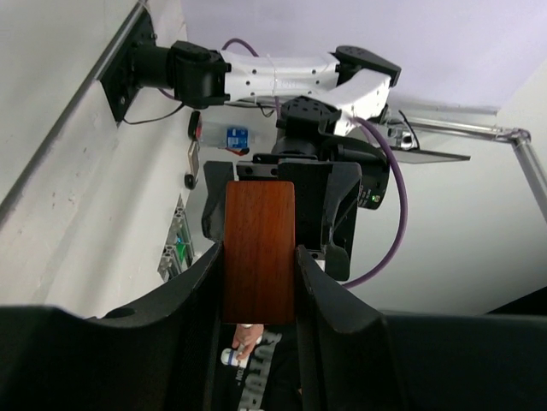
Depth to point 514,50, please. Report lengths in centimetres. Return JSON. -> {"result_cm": 77.7}
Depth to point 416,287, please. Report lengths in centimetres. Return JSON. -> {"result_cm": 211.9}
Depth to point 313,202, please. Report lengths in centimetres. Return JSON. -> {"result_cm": 25.4}
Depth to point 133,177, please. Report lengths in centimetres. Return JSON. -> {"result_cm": 61.4}
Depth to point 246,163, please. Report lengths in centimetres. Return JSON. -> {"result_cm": 26.2}
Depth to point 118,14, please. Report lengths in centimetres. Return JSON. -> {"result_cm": 46.9}
